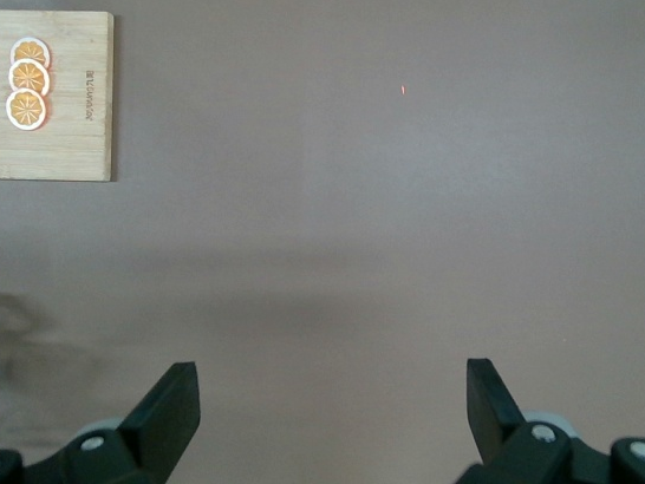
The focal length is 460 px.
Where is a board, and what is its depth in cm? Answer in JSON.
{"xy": [67, 148], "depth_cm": 63.9}
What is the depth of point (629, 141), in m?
0.621
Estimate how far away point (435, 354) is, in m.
0.634
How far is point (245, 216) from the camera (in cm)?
64.2
